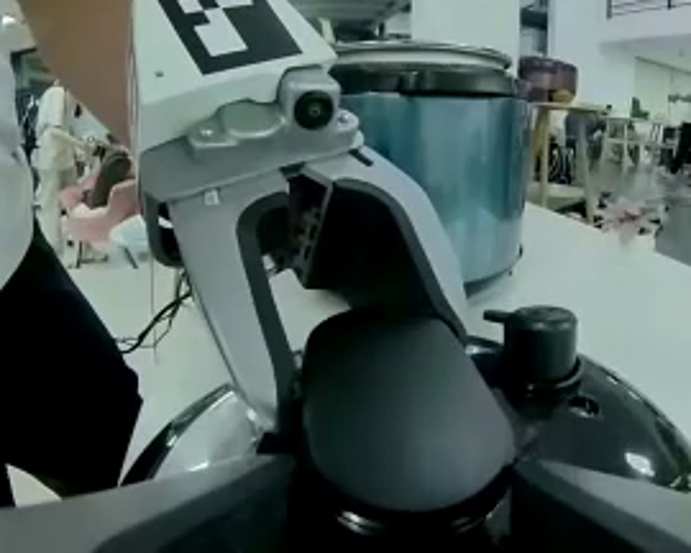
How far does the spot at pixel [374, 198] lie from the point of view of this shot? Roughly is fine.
7 in.
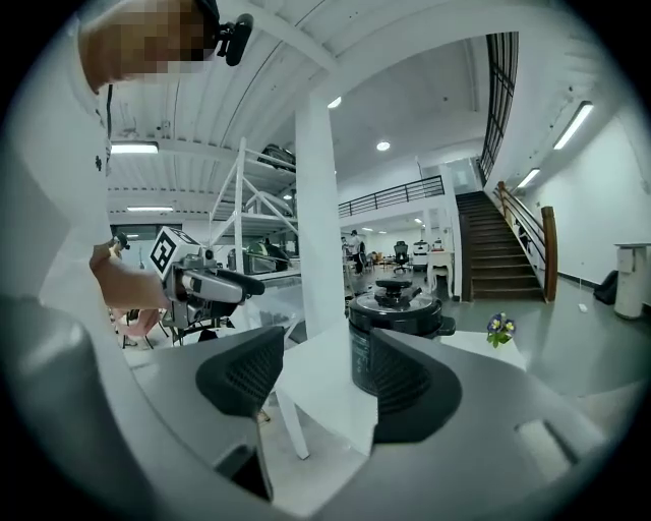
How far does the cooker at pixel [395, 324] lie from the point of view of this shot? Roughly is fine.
11 in.
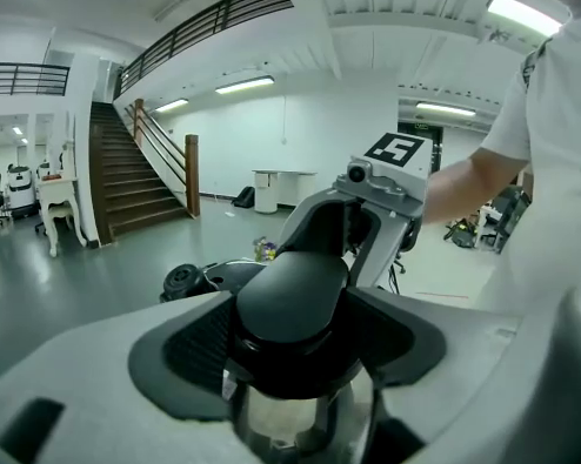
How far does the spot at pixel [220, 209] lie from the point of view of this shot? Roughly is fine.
122 in.
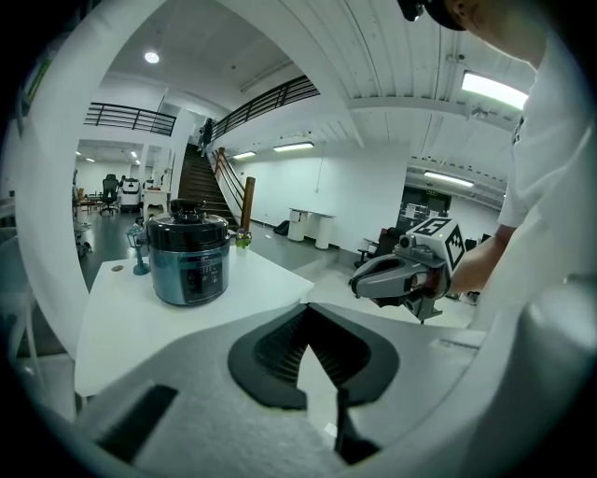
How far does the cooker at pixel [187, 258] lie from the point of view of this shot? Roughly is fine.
11 in.
